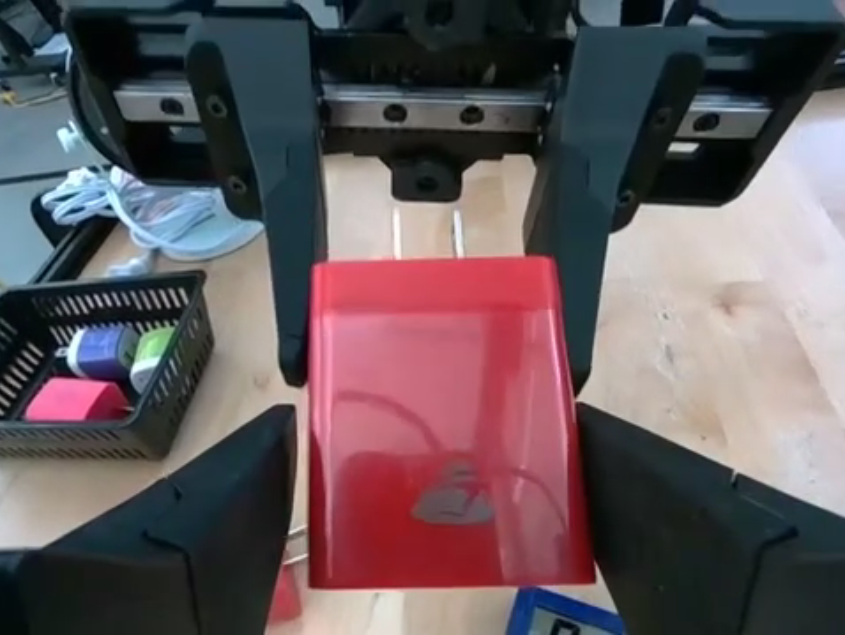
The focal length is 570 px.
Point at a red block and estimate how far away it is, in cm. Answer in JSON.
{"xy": [442, 423], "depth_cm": 9.6}
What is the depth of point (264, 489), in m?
0.084
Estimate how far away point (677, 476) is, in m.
0.074
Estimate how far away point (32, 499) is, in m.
0.316
